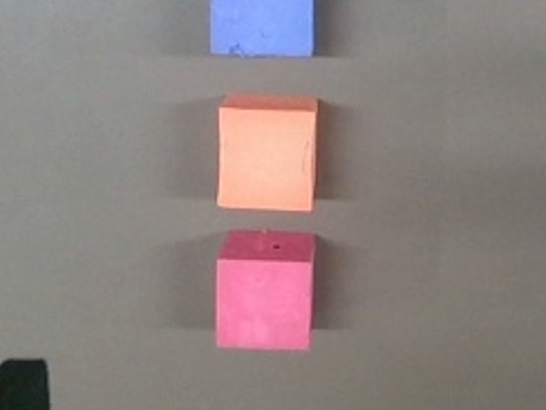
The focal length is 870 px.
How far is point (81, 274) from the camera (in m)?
0.602
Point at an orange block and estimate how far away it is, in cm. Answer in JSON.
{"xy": [267, 153], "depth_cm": 53.5}
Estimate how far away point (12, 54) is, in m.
0.580
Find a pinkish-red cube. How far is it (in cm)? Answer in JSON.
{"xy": [267, 292], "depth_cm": 54.8}
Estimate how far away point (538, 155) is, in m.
0.600
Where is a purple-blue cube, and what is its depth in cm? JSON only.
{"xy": [260, 10], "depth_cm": 52.2}
